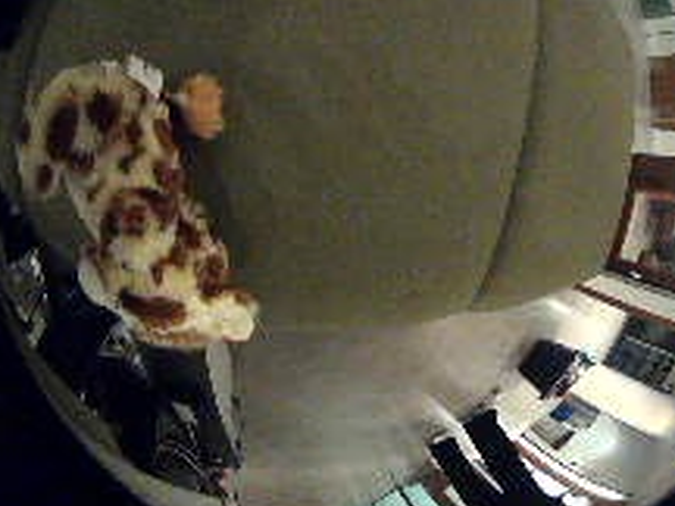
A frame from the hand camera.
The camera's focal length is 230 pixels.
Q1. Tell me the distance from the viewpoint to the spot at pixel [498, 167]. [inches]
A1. I'd estimate 7.2 in.

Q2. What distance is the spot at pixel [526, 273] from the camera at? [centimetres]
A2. It's 26.4 cm away.

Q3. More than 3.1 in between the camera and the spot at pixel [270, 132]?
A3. yes

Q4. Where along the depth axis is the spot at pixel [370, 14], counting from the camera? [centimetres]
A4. It's 10.5 cm away.

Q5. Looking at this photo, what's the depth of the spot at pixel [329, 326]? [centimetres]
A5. Estimated at 21.7 cm.

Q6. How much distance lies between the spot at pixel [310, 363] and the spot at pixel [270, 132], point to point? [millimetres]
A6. ~892 mm

